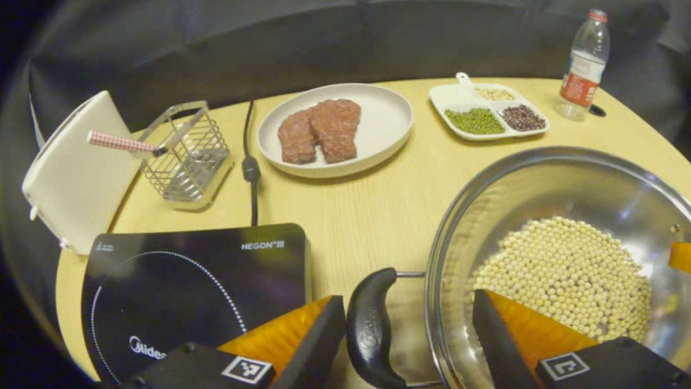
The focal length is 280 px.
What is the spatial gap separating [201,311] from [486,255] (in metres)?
0.229

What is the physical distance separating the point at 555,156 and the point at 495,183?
0.070 meters

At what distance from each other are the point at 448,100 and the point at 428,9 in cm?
21.2

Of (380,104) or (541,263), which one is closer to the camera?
(541,263)

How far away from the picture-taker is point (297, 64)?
1.503 feet

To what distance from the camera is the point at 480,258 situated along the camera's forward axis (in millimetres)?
196

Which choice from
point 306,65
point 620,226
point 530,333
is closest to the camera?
point 530,333

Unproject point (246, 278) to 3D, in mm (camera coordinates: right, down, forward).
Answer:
(-75, 69, 186)

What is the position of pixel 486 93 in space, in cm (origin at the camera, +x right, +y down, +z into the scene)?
(23.6, -19.9, 40.0)

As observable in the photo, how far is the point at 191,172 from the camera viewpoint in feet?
0.971

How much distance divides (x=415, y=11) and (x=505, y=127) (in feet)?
0.967

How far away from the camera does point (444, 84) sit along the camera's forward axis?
0.461 meters

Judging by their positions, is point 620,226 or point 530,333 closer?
point 530,333

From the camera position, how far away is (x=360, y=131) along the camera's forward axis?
0.377 meters

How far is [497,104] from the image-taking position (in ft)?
1.188

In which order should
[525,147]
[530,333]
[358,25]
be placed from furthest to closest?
[358,25], [525,147], [530,333]

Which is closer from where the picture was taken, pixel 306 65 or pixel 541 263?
pixel 541 263

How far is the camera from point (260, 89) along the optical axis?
0.494 meters

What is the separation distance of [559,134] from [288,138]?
40.6 cm

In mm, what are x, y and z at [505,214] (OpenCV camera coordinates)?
(131, 21, 201)

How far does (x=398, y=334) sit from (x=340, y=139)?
0.260 metres

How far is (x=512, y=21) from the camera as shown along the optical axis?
369mm

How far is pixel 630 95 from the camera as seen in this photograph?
1.375 feet
